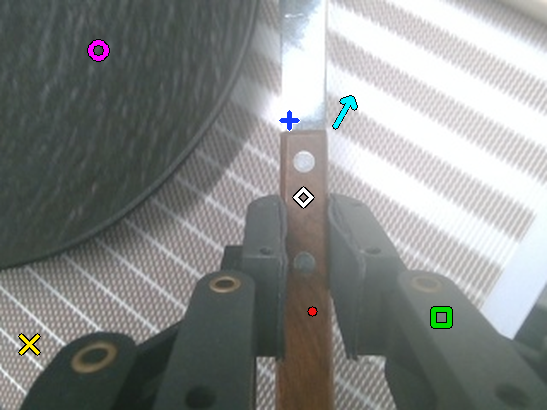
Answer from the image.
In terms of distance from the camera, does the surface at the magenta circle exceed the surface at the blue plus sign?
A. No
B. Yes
B.
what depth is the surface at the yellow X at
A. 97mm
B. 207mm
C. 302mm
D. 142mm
D.
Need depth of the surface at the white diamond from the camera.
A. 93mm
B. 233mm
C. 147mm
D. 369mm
A.
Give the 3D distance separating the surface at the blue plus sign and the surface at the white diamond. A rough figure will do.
20mm
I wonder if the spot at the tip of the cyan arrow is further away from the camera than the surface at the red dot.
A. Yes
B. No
A.
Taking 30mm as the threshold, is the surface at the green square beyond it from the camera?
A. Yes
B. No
A.
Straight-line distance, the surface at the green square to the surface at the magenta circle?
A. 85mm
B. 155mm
B.
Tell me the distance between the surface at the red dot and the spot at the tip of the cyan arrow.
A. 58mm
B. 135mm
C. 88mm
C.
